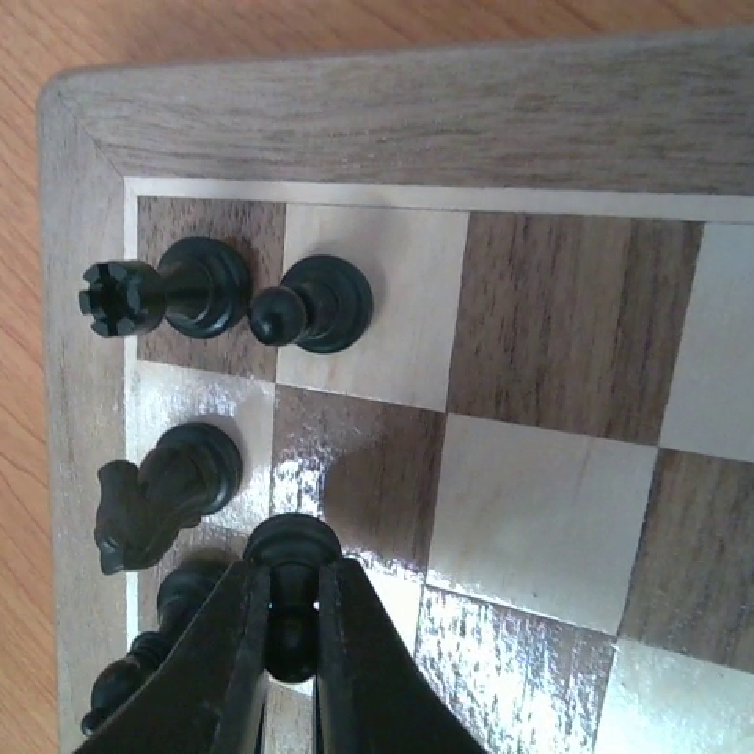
Can you measure the board @ (x=547, y=451) to the black pawn @ (x=319, y=307)?
=> 0.040 meters
In the real world, how wide is the black pawn @ (x=319, y=307)?
=> 0.015 meters
Please report the distance between the lens and the black pawn @ (x=319, y=307).
=> 0.087 meters
